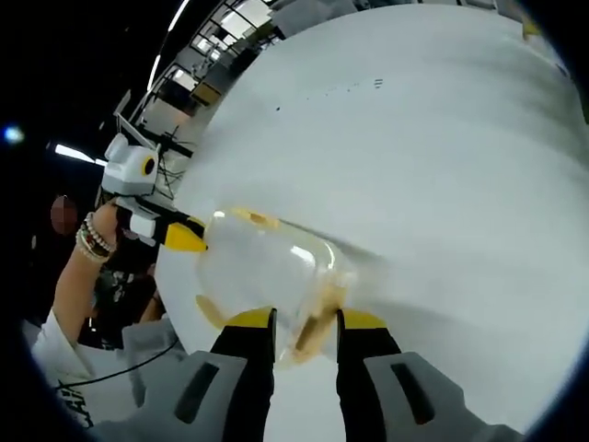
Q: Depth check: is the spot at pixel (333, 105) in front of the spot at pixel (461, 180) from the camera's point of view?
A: nope
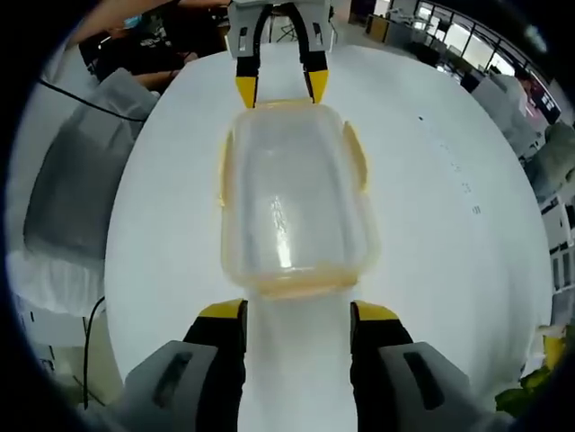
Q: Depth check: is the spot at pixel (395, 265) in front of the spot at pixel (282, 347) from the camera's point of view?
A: nope
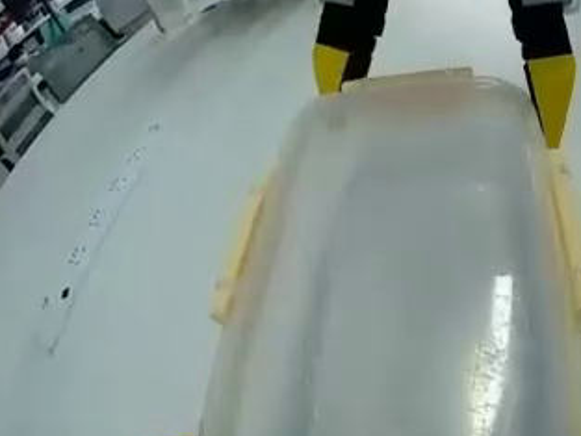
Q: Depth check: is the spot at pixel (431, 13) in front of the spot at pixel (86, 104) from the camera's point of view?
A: yep
